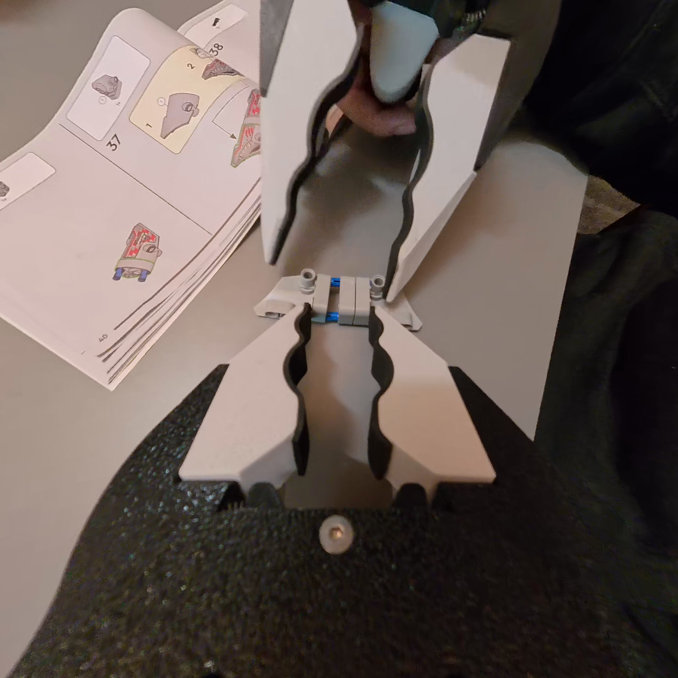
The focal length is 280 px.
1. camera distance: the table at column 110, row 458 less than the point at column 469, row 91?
Nope
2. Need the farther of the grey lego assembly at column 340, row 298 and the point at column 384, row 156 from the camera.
The point at column 384, row 156
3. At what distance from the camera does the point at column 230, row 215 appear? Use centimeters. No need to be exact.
16 centimeters
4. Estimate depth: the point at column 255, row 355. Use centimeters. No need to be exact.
10 centimeters
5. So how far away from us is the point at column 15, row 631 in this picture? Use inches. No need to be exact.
4 inches
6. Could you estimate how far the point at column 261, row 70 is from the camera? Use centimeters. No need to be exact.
11 centimeters
